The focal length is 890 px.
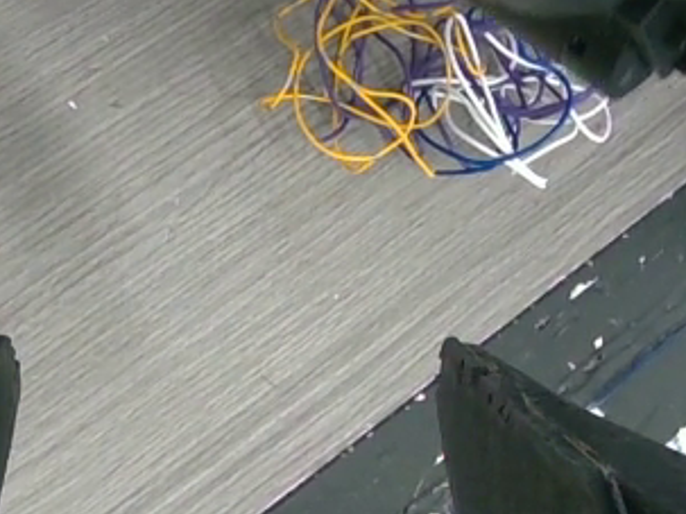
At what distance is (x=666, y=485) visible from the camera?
88 mm

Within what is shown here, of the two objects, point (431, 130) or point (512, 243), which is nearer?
point (431, 130)

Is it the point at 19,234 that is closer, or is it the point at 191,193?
the point at 19,234

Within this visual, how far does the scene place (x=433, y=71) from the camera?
351 millimetres

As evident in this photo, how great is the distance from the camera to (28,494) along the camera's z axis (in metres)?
0.304

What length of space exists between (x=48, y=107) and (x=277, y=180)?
3.45 inches

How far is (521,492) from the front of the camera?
4.30 inches

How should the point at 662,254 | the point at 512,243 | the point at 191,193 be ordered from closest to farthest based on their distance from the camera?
the point at 191,193 → the point at 512,243 → the point at 662,254

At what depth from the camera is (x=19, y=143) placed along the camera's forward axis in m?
0.284

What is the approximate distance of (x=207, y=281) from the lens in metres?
0.323

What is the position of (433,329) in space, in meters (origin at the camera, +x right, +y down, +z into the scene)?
(0.036, 0.030, 0.374)

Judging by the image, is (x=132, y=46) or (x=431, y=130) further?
(x=431, y=130)

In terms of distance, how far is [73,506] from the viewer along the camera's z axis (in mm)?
312

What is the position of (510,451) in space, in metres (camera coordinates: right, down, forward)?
(0.021, 0.024, 0.114)

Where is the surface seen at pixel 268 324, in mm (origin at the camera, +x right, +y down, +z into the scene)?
(-29, 26, 338)

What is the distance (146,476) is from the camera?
1.063 ft

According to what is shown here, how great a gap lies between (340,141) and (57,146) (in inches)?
4.21

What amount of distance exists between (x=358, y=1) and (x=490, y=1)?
0.613 feet

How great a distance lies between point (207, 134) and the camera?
1.031 feet

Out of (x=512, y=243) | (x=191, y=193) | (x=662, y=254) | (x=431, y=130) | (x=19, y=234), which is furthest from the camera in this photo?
(x=662, y=254)

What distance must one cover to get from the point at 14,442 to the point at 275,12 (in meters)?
0.178

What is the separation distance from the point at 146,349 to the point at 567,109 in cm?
19.0
